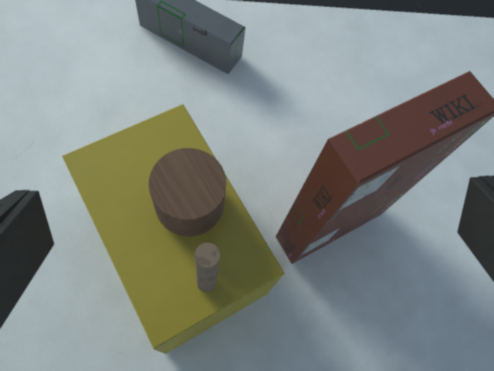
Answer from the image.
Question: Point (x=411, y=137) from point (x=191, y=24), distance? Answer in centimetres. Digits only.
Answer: 15.9

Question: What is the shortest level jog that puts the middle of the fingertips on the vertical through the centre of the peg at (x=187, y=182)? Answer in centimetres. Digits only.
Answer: 3.2

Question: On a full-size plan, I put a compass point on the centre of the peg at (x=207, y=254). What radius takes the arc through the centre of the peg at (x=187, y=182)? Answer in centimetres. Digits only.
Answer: 3.3

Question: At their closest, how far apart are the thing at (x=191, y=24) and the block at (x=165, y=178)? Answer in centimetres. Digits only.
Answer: 6.0

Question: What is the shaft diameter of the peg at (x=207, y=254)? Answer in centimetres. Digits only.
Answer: 0.7

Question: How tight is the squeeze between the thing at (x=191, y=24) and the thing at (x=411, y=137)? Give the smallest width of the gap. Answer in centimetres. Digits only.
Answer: 10.1

